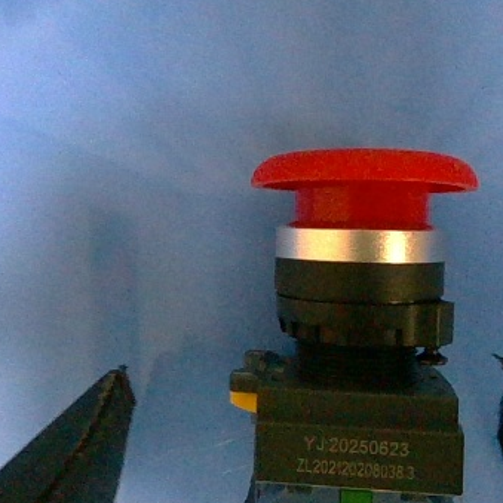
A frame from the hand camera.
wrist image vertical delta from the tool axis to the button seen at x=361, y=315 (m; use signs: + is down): -0.015
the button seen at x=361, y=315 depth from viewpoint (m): 0.091
